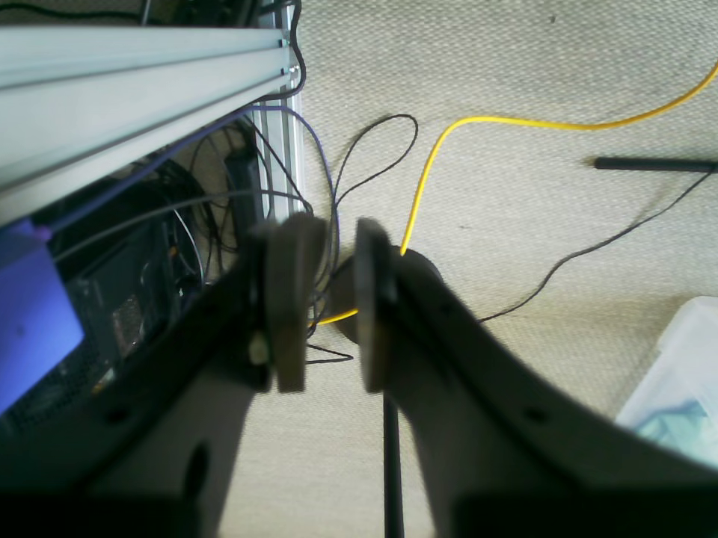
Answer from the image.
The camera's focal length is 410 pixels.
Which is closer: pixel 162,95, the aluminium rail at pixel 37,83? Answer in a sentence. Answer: Checking pixel 162,95 against the aluminium rail at pixel 37,83, the one with less depth is the aluminium rail at pixel 37,83.
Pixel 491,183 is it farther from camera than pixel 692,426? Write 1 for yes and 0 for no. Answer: 0
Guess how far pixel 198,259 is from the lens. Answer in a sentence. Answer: The distance between the camera and pixel 198,259 comes out to 66.8 cm.
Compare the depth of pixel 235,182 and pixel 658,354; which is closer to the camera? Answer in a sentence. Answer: Weighing pixel 235,182 against pixel 658,354 for camera distance, the nearer is pixel 235,182.
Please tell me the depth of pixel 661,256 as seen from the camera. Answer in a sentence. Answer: Pixel 661,256 is at a depth of 68.5 cm.
